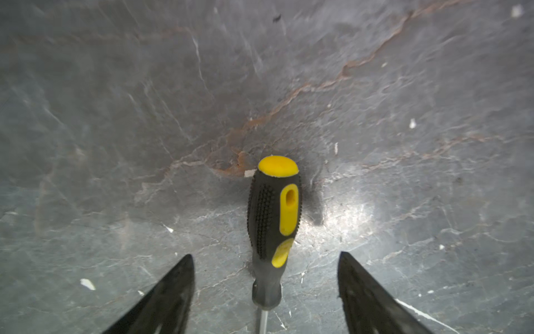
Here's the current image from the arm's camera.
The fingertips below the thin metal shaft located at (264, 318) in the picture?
no
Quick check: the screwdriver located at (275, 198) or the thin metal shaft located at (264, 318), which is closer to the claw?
screwdriver
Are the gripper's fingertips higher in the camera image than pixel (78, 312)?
yes
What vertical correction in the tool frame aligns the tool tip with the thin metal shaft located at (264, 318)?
down 2.4 inches
